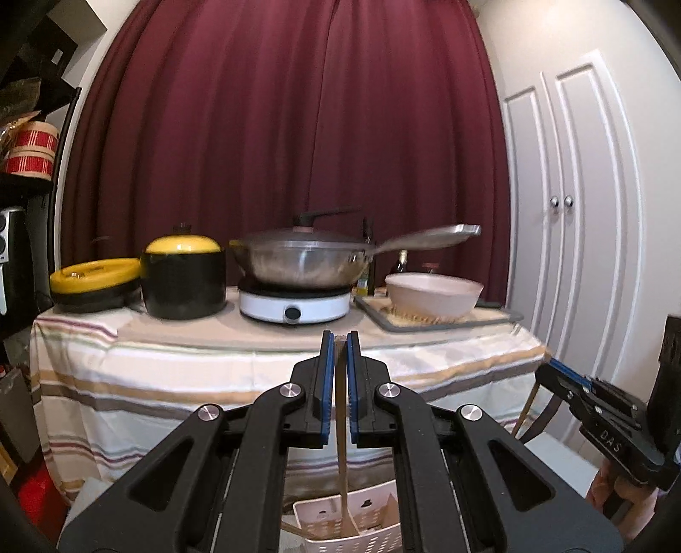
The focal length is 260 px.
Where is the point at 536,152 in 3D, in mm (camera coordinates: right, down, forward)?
(792, -497, 754)

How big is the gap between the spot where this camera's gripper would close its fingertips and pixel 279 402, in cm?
6.1

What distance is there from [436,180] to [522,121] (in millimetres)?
537

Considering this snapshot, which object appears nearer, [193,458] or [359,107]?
[193,458]

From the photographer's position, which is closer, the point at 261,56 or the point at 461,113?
the point at 261,56

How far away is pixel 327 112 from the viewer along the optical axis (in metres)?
0.774

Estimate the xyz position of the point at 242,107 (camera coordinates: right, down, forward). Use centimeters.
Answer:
(-33.6, -57.5, 72.0)

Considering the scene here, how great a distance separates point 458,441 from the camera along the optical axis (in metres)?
0.061

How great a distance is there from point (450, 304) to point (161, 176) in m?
0.925

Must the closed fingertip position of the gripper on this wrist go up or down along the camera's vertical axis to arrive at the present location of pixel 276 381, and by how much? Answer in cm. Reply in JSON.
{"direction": "down", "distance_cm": 12.8}

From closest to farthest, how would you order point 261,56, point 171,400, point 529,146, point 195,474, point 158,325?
1. point 195,474
2. point 171,400
3. point 158,325
4. point 261,56
5. point 529,146

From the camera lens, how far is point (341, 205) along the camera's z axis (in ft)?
2.831

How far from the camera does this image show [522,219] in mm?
886

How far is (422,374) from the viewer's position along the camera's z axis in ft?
1.343

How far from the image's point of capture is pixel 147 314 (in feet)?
1.518

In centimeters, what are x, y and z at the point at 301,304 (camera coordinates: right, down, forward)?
(-7.1, 5.2, 46.3)

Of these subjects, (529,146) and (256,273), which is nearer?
(256,273)

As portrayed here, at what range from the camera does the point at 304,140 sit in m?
0.790

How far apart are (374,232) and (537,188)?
2.306 feet

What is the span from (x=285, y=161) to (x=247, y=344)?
2.139 feet

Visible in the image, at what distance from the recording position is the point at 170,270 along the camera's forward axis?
1.457 feet

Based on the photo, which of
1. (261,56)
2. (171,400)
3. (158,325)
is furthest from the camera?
(261,56)

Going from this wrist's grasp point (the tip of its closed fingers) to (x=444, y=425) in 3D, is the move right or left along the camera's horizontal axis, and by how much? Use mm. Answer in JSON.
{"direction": "right", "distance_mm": 33}

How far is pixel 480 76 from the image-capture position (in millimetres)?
732

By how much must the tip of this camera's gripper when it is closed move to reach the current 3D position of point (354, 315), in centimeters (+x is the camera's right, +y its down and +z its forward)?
(3.1, 5.7, 46.6)

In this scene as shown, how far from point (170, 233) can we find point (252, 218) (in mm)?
293

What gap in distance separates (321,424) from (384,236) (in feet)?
2.893
